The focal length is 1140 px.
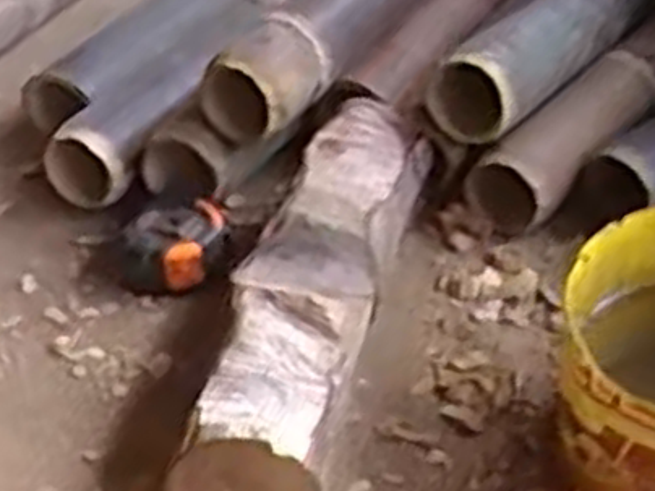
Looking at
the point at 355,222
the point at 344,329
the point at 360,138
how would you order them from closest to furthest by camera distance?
the point at 344,329
the point at 355,222
the point at 360,138

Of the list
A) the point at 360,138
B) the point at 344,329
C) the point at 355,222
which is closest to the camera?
the point at 344,329

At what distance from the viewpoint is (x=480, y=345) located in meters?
0.60

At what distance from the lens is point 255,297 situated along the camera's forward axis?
0.56 metres

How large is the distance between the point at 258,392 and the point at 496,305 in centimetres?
17.0

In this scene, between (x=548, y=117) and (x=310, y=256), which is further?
(x=548, y=117)

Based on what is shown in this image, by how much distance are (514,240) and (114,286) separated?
234 millimetres

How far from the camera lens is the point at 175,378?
603 millimetres

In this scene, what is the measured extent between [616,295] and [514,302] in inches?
3.50

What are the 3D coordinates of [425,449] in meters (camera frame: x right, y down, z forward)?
(0.047, 0.098, 0.545)

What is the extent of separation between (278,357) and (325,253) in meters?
0.09

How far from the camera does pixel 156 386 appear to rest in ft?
1.96

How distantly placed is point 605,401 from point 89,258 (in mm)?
360

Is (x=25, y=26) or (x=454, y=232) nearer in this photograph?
(x=454, y=232)

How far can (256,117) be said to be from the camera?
2.230 feet

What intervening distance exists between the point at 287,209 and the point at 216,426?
0.17 metres

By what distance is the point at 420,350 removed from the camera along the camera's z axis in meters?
0.61

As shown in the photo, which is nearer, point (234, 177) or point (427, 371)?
point (427, 371)

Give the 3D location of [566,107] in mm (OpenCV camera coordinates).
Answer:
(144, -83, 685)

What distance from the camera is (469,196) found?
0.67 meters

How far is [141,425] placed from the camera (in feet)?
1.89

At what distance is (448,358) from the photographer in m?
0.60

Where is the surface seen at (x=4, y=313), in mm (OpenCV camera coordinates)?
(-178, 38, 648)
